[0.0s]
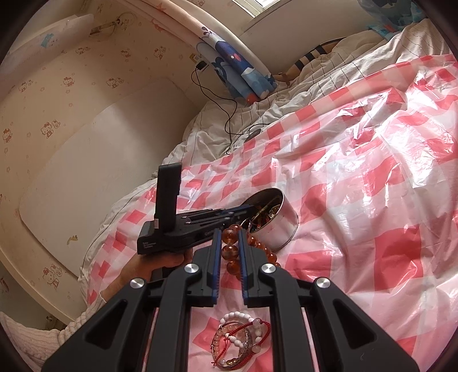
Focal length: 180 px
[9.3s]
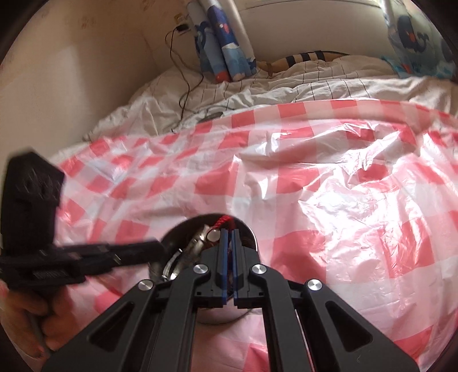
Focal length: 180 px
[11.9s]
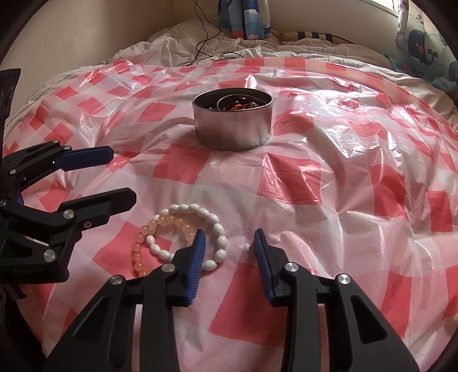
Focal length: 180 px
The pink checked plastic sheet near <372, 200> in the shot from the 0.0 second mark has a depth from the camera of 14.8cm.
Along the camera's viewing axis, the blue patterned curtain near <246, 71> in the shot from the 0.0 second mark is 69.7cm out.
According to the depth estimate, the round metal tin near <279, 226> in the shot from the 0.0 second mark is 22.3cm from the camera.
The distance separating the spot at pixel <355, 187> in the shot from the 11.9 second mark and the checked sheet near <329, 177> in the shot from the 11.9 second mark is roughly 2.7cm.
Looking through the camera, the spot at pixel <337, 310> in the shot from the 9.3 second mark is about 4.9cm away.
